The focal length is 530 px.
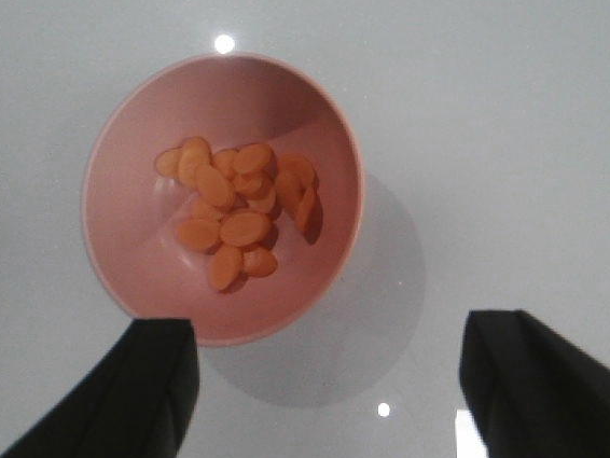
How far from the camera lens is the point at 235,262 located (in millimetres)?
281

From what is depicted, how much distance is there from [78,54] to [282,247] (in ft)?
0.592

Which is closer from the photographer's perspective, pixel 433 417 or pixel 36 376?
pixel 433 417

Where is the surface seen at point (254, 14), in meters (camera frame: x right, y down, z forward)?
(-0.030, -0.127, 0.310)

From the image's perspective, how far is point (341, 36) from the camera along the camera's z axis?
298 mm

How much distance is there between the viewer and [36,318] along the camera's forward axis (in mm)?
314

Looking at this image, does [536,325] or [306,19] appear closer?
[536,325]

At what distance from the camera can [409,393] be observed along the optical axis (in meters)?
0.269

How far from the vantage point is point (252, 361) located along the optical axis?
0.286 meters

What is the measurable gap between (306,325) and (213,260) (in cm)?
6.0

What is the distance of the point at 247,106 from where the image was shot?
0.269 metres

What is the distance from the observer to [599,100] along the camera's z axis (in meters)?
0.268

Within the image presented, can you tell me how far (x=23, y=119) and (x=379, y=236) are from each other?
0.757ft

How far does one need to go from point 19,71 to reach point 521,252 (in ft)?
1.039

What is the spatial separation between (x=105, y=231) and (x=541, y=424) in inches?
8.97

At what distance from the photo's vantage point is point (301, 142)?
274 mm

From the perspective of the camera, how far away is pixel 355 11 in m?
0.299

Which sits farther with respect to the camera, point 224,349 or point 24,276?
point 24,276

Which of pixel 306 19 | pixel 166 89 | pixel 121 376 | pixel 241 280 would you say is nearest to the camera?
pixel 121 376

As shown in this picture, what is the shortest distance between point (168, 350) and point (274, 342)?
7.44 inches

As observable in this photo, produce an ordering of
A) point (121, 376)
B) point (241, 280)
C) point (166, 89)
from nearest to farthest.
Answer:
point (121, 376) → point (166, 89) → point (241, 280)

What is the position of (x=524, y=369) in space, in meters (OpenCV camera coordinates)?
(0.040, 0.026, 0.097)

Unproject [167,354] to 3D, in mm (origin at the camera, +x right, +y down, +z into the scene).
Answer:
(-25, 23, 100)
